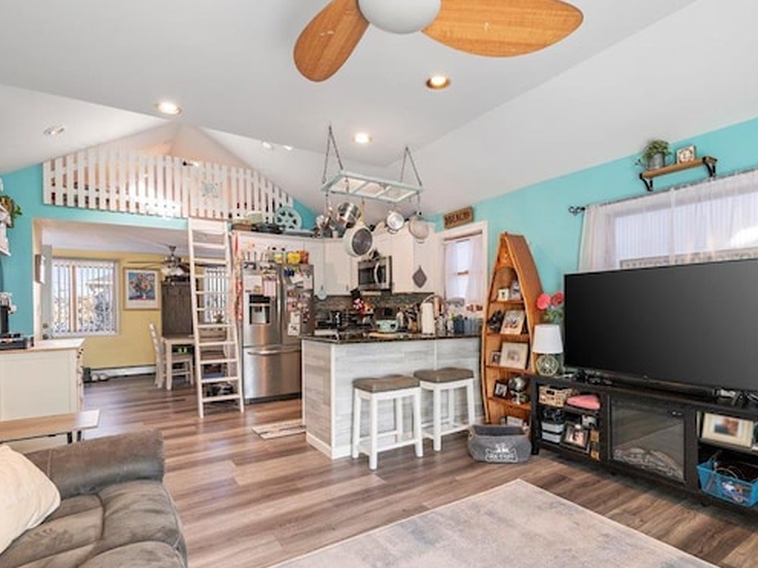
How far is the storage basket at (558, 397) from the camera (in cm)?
347.2
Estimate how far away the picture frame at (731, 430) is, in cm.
252.0
